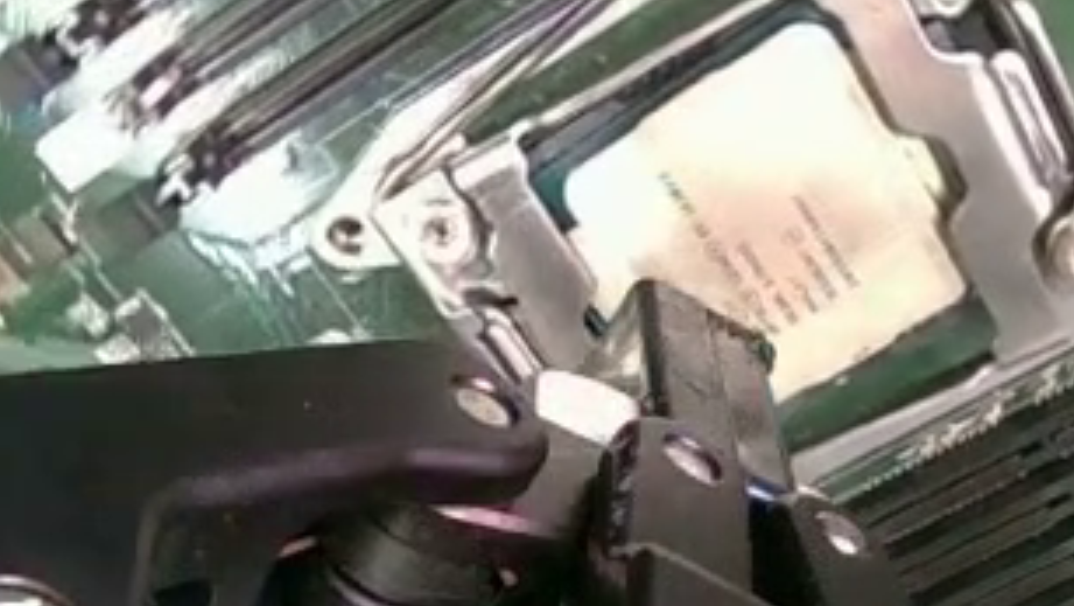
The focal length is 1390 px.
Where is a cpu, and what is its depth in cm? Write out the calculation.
Location: (809, 215)
Edge pixels: (683, 91), (856, 367)
Size in the image = sqrt((856 - 683)^2 + (367 - 91)^2) = 326 px
Real size ≈ 4.5 cm
Distance from the camera = focal length * real size / size in the image = 1390 * 4.5 / 326 = 19.2 cm
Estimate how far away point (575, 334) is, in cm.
18.8
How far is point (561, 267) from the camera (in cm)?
18.3
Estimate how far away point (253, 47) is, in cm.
17.3
